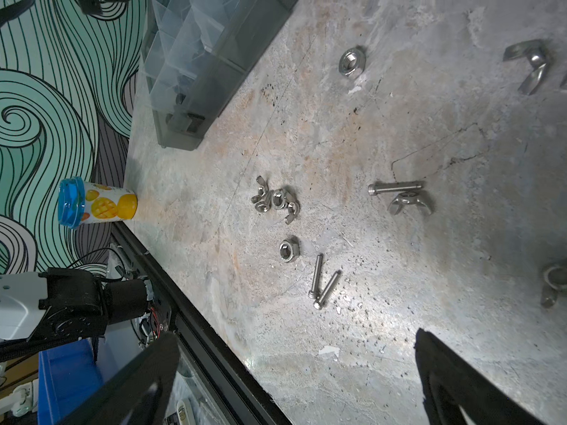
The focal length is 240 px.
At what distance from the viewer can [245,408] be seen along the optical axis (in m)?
0.263

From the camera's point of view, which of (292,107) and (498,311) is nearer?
(498,311)

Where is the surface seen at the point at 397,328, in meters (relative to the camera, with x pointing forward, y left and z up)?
(0.166, -0.080, -0.076)

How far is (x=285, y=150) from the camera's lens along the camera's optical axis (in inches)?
9.55

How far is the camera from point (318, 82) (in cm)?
21.8

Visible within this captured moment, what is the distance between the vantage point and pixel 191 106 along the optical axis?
299mm

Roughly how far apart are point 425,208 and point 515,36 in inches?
3.95

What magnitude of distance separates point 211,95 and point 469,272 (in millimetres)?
303

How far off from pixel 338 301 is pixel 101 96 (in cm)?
69.4

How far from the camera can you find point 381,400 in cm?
17.1

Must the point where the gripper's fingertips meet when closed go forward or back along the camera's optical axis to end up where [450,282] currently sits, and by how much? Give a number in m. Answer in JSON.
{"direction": "forward", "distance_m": 0.051}

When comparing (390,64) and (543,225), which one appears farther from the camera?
(390,64)

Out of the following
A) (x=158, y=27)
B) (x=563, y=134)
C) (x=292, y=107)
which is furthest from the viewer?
(x=158, y=27)

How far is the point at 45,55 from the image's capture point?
0.502 metres

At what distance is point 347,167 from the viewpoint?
0.643 ft

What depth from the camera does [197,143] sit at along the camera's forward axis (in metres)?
0.355

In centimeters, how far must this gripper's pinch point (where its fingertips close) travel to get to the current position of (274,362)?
17.3

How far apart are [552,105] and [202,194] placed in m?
0.346

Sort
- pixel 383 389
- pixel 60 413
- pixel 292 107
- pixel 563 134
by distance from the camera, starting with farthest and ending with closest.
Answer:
pixel 60 413
pixel 292 107
pixel 383 389
pixel 563 134

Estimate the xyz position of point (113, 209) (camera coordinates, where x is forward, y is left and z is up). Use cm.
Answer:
(50.3, 35.1, 0.7)

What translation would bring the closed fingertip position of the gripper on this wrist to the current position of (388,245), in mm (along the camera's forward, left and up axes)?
(77, -73, 28)

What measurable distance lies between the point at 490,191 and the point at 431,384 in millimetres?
107

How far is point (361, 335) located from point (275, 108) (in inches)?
8.52

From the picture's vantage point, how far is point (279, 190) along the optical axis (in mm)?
235

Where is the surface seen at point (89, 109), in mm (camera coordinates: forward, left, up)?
(571, 455, 226)

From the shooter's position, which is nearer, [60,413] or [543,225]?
[543,225]

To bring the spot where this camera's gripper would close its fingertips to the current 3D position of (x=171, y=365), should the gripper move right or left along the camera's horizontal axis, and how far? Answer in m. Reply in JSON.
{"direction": "left", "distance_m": 0.047}
